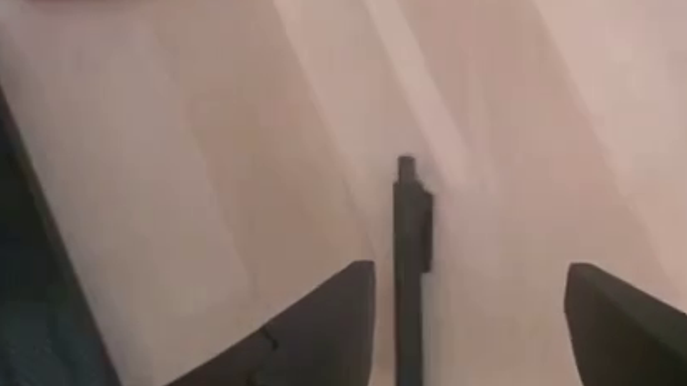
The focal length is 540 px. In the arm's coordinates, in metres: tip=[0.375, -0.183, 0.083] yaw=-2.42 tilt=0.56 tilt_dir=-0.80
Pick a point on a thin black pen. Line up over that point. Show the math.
Thin black pen: pixel (413, 313)
Spot straight below the gripper: (455, 309)
Gap right in the picture ≈ -0.015 m
Gap up in the picture ≈ -0.002 m
Picture right, in the arm's axes = (cos(yaw), sin(yaw)) = (cos(-2.42), sin(-2.42)) = (-0.751, -0.661)
Picture up, in the arm's axes = (-sin(yaw), cos(yaw)) = (0.661, -0.751)
Move = gap right × picture right + gap up × picture up = -0.015 × (-0.751, -0.661) + (-0.002) × (0.661, -0.751) = (0.010, 0.011) m
Goal = tip + move = (0.375, -0.183) + (0.010, 0.011) = (0.385, -0.172) m
Length of the move = √(0.010² + 0.011²) = 0.015 m
Lined up before moving (within 0.02 m)? 0.015 < 0.02, so yes
